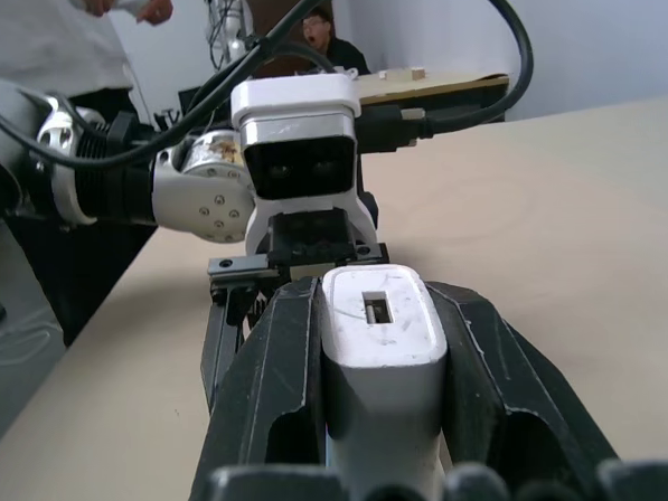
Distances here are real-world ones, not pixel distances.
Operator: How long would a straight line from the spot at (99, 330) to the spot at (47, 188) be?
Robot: around 10.0 cm
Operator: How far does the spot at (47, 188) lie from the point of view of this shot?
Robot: around 24.8 cm
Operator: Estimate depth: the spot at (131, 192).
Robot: around 26.0 cm
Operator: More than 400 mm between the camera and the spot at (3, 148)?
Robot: no
